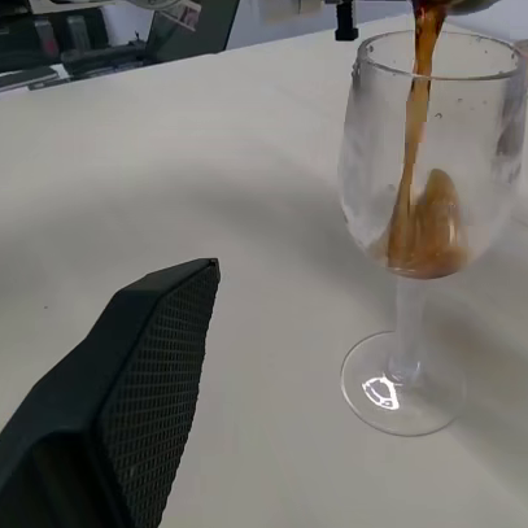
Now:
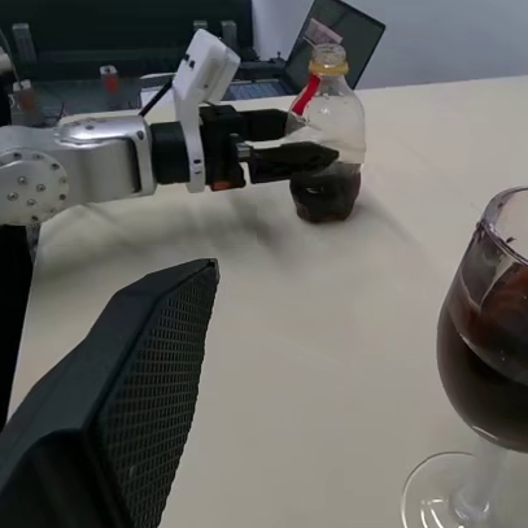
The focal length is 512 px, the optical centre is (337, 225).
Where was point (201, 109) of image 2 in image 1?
moved
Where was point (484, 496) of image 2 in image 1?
[413, 355]
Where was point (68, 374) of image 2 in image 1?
on the gripper
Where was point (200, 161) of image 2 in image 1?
moved
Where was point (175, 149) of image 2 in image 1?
moved
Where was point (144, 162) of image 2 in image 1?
moved
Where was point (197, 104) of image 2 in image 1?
moved
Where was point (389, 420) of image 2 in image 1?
[316, 321]
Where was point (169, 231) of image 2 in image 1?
[53, 204]
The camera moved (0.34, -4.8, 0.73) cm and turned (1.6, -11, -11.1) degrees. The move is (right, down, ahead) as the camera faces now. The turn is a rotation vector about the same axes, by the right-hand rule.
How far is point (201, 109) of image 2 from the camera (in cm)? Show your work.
Match in image 1: it moved, so can't triangulate
Estimated depth ≈ 39.2 cm
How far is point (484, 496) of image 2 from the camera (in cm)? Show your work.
Match in image 1: (413, 355)
Lens distortion: small
Without the rotation = (413, 355) rotated by (-1.6, 11, 11.1) degrees = (488, 399)
Disparity in y = 399 − 496 = -97 px
Pixels from centre = 399 − 225 = 174 px
Depth = (focal length × move down − pixels from centre × move ahead) / disparity = (512 × (-4.8) − 174 × 0.73) / (-97) = (-2457.6 − 127.02) / (-97) = -2584.62 / (-97) = 26.6 cm
